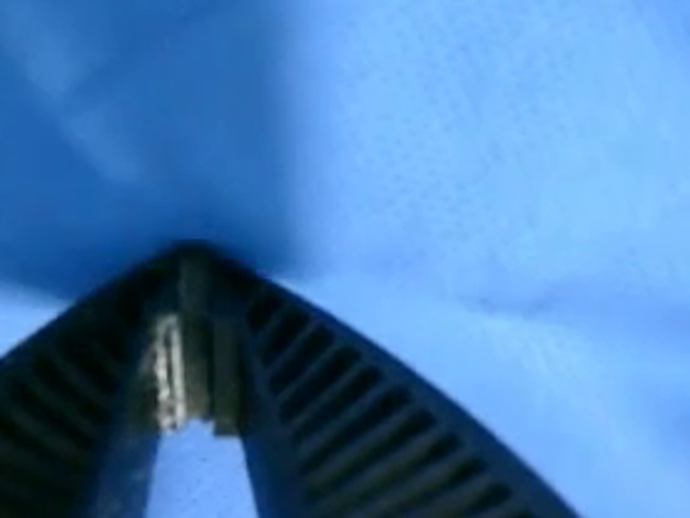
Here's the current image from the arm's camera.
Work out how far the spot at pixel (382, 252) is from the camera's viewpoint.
13.4 centimeters
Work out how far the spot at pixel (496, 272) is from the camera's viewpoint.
13.8 centimeters
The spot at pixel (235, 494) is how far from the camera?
14.4 centimeters
